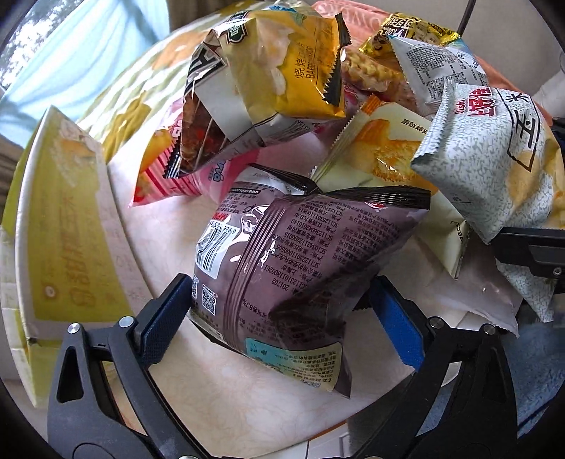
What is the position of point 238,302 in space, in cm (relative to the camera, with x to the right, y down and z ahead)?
(-1.7, 3.2, 7.7)

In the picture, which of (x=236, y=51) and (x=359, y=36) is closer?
(x=236, y=51)

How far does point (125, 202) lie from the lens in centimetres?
19.9

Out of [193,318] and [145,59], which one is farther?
[145,59]

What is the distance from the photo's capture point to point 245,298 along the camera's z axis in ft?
0.249

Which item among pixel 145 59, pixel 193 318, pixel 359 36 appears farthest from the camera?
pixel 145 59

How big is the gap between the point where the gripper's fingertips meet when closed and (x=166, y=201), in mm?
134

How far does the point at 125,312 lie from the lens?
0.389ft

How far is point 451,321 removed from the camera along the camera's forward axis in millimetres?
110

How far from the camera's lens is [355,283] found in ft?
0.263

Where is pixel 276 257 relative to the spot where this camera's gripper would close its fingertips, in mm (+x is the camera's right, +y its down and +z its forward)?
(-2, -20, -55)

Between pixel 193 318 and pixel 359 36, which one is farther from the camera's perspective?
pixel 359 36

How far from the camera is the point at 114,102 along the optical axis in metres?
0.615

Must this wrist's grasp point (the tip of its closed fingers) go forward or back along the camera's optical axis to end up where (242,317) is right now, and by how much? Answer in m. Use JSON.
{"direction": "back", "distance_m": 0.054}

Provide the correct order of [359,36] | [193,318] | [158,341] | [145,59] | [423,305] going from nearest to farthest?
[158,341] < [193,318] < [423,305] < [359,36] < [145,59]

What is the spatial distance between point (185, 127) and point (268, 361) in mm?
114

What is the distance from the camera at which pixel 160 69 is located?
598mm

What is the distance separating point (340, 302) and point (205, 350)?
12.6cm

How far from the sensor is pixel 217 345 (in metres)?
0.141

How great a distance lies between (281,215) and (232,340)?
2.29 inches

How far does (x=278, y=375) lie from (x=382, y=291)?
100 mm

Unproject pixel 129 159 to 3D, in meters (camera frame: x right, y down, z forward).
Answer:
(-0.197, -0.074, 0.221)

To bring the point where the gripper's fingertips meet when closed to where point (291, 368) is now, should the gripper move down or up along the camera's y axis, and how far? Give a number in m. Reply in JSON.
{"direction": "down", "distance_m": 0.030}

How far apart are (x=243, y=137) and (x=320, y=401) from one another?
0.585 ft

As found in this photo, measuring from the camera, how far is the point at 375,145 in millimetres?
112

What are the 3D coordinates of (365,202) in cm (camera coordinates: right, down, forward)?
(3.0, -0.5, 7.5)

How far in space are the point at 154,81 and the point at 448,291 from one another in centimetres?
92.2
